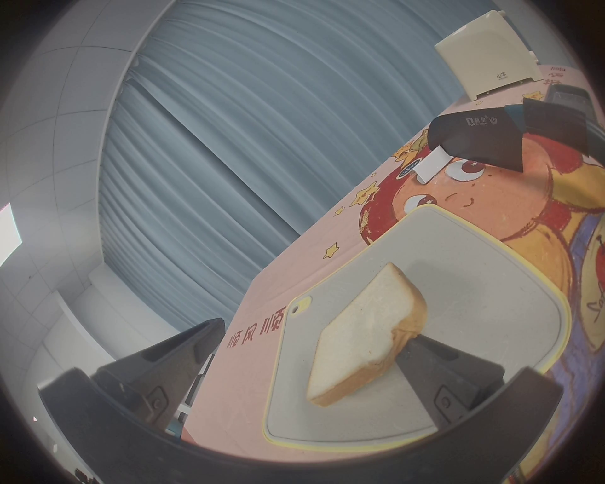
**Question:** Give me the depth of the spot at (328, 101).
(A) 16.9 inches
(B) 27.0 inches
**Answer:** (B) 27.0 inches

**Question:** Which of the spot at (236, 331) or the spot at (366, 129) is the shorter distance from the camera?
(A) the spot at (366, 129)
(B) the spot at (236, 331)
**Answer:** (B) the spot at (236, 331)

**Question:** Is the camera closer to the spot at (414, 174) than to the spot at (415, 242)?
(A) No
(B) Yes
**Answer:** (A) No

